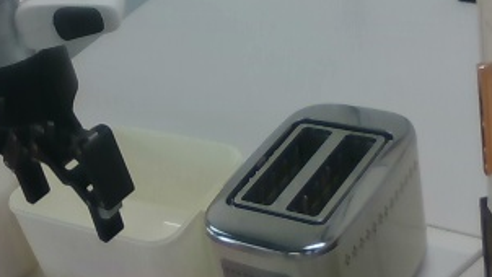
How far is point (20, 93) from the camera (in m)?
0.674
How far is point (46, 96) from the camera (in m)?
0.684
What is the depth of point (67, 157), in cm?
71.9
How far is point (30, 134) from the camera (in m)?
0.730
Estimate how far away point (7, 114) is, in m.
0.685
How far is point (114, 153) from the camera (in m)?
0.699
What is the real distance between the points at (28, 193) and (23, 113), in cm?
13.7
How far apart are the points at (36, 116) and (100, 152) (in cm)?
5.1
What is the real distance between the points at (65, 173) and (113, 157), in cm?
4.2
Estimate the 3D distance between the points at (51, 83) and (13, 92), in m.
0.027
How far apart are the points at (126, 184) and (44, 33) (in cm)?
13.0
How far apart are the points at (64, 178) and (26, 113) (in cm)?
6.2
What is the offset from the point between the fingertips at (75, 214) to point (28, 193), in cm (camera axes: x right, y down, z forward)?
-4.0, -1.6, 1.7
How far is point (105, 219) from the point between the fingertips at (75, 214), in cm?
5.9
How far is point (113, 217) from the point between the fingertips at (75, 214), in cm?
6.1
